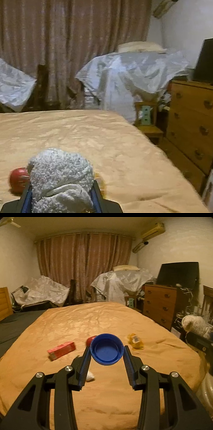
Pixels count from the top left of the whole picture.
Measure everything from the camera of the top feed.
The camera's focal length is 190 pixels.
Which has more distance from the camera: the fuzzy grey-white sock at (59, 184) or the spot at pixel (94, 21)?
The spot at pixel (94, 21), by depth.
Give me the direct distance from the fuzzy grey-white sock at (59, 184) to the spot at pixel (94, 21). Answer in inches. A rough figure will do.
roughly 108 in
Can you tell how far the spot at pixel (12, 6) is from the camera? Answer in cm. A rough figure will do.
It's about 219 cm away.
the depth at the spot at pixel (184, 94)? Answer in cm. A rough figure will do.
It's 155 cm away.
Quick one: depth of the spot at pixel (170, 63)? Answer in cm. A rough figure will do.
It's 211 cm away.
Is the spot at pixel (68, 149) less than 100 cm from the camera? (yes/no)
yes
